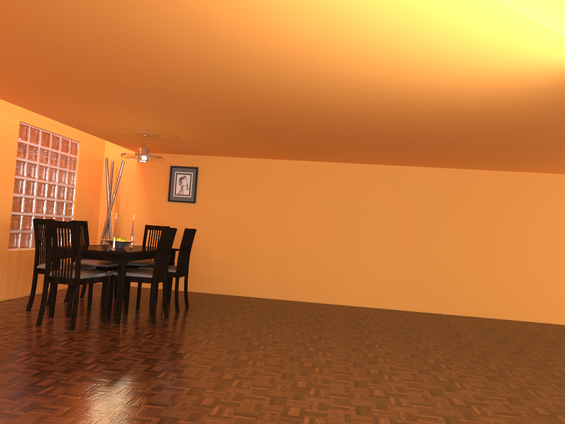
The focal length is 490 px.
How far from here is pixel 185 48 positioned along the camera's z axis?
2438 millimetres

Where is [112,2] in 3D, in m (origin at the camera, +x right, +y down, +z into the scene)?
(-0.68, -0.84, 1.97)

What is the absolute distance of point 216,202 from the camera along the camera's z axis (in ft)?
20.1

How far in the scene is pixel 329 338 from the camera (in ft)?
13.0

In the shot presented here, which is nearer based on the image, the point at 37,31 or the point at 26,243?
the point at 37,31

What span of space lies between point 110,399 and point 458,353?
2608 millimetres

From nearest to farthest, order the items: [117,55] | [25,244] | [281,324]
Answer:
[117,55]
[281,324]
[25,244]

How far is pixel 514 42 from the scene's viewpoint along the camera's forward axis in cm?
208

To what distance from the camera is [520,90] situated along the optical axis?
2.72 m

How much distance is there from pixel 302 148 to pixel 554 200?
3.01 meters

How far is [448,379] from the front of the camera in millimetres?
3034

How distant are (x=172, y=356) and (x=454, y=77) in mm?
2340

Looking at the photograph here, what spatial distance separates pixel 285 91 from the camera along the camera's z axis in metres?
3.07

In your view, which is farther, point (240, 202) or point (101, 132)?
point (240, 202)

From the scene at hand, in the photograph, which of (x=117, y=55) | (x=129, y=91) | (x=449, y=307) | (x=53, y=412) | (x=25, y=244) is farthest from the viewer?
(x=449, y=307)

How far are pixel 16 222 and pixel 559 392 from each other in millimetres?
4729

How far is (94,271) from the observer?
12.8ft

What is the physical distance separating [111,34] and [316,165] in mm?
3887

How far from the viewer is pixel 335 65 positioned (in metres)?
2.53

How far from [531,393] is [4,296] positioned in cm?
447

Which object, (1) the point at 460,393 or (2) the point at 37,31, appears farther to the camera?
(1) the point at 460,393

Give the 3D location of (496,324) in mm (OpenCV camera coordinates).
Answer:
(2304, 1207, 5259)

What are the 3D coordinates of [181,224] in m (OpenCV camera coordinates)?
(-1.28, 0.16, 6.18)
